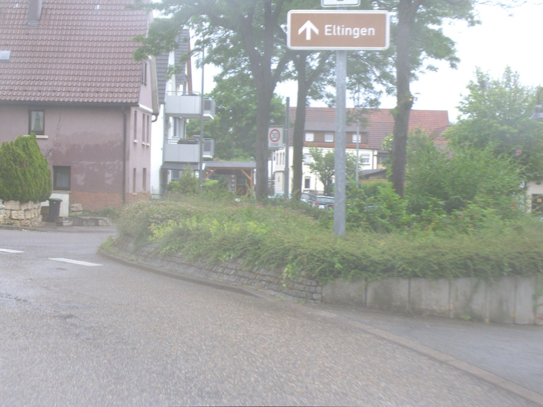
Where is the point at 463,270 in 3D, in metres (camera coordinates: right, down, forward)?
(2.23, 0.78, 13.57)

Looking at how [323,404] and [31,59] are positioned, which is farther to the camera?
[31,59]

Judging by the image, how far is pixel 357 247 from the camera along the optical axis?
14237 mm

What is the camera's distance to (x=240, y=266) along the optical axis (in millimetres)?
15369

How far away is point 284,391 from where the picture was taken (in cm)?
830

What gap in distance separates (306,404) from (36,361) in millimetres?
2770

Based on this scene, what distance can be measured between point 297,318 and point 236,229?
4662mm

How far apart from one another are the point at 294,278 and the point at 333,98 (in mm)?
13379

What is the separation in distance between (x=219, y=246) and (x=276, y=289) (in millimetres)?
2206

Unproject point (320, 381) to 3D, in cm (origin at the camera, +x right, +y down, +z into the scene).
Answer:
(37, 133, 878)

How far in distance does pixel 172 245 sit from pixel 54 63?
3454 cm

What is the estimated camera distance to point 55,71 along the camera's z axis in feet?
167

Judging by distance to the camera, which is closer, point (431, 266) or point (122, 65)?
point (431, 266)

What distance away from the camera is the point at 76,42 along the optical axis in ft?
170

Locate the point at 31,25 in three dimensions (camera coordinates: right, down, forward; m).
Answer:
(-10.85, -8.00, 52.47)

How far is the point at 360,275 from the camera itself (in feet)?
43.9

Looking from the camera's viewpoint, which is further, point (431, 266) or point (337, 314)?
point (431, 266)

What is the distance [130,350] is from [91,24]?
4388cm

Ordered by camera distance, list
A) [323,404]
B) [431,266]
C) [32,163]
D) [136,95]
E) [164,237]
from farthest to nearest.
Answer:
[136,95] → [32,163] → [164,237] → [431,266] → [323,404]

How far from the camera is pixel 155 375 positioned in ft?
29.6

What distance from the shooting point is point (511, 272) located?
13900 mm

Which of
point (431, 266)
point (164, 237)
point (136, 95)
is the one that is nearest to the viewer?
point (431, 266)

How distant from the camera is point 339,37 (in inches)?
585
